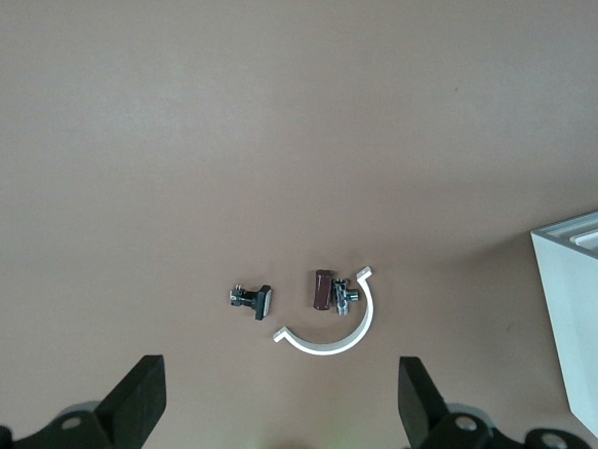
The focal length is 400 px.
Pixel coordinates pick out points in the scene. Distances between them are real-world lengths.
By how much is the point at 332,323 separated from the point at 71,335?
0.453 metres

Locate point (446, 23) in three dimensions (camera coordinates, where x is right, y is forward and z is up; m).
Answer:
(0.216, 0.576, 0.294)

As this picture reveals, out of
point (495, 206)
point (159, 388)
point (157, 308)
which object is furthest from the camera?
point (157, 308)

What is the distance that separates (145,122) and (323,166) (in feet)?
0.929

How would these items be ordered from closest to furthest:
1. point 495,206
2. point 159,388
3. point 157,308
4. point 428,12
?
point 159,388
point 428,12
point 495,206
point 157,308

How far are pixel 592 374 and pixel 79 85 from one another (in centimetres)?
89.1

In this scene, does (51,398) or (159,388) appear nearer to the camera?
(159,388)

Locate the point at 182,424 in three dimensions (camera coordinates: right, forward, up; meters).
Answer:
(-0.213, 0.720, -0.364)

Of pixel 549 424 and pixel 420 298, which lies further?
pixel 549 424

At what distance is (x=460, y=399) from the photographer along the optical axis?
27.54 inches

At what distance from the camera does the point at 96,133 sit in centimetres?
62.0

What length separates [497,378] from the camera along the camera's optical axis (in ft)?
2.266

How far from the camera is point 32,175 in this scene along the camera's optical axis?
63.5 cm

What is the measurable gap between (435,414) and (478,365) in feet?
2.185

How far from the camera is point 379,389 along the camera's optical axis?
699 millimetres

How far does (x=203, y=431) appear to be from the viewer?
0.721 m

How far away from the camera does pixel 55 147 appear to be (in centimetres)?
62.5

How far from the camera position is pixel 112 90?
1.987ft

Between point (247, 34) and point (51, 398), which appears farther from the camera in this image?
point (51, 398)

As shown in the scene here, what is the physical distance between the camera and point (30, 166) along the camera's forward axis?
24.89 inches

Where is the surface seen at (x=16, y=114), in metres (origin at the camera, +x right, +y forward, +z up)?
(-0.433, 0.616, 0.169)

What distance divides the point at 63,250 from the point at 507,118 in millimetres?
740

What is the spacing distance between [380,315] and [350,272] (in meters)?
0.093
